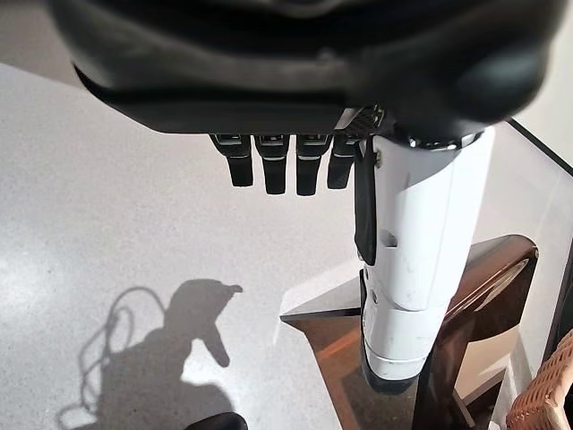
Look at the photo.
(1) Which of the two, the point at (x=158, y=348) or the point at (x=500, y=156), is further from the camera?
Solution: The point at (x=500, y=156).
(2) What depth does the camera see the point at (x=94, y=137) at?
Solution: About 666 millimetres.
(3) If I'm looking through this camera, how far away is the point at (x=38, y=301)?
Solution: About 475 millimetres.
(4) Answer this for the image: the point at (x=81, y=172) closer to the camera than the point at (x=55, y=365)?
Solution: No.
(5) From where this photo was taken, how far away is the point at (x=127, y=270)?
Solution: About 543 millimetres.
